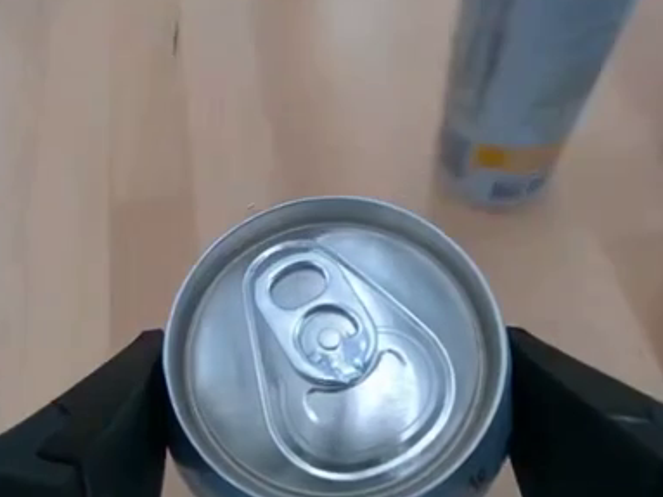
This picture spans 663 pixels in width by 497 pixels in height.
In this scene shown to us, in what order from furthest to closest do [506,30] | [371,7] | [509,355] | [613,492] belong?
1. [371,7]
2. [506,30]
3. [509,355]
4. [613,492]

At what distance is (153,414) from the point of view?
0.087 metres

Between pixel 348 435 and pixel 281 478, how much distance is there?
0.012m

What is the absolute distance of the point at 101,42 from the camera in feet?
1.177

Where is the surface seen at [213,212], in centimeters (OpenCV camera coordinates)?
(-6.2, -1.9, 29.1)

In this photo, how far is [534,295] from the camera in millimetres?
262

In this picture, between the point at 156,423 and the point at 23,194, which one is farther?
the point at 23,194

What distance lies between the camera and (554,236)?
27.6cm

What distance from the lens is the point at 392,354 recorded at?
0.093 metres

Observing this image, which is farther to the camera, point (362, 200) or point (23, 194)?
point (23, 194)

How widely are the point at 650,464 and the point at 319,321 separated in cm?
4.9

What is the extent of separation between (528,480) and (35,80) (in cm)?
36.5

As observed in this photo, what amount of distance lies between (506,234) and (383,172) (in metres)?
0.068

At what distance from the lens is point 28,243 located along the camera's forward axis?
0.287 metres

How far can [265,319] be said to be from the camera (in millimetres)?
94

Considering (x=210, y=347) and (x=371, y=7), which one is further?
(x=371, y=7)

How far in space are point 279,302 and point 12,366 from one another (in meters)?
0.218

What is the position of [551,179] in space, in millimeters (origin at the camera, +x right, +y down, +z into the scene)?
(108, -34, 292)

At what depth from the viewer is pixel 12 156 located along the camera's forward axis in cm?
31.7

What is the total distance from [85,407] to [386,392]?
45mm

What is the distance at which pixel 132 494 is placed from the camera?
3.13 inches

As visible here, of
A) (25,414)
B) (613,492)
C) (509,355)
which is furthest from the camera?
(25,414)

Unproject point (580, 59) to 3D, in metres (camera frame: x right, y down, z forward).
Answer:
(0.085, -0.064, 0.203)
